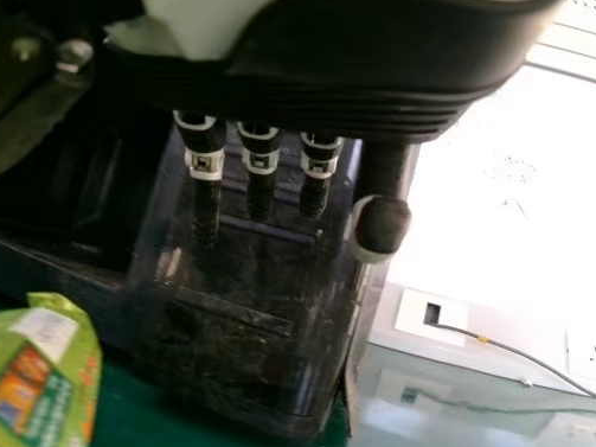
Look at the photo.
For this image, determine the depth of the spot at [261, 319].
208 mm
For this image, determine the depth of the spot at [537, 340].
698 mm
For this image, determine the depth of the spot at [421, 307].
752 mm
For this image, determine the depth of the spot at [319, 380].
204 mm
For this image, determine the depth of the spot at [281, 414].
203 mm
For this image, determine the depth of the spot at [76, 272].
261 mm
